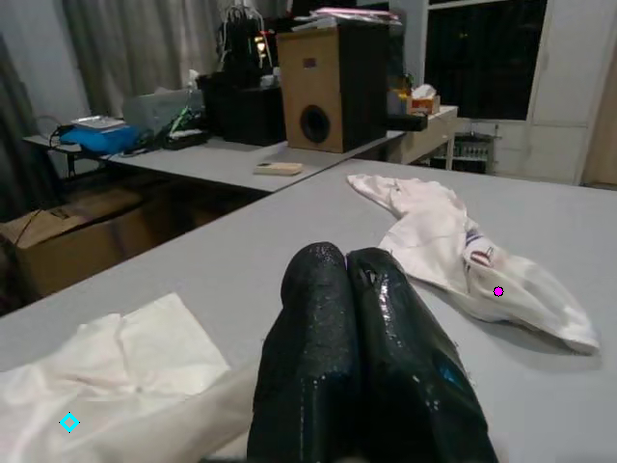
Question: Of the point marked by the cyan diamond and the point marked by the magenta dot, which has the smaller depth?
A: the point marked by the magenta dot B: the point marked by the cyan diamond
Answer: B

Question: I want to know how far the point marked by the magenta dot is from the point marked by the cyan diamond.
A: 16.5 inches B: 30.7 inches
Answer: A

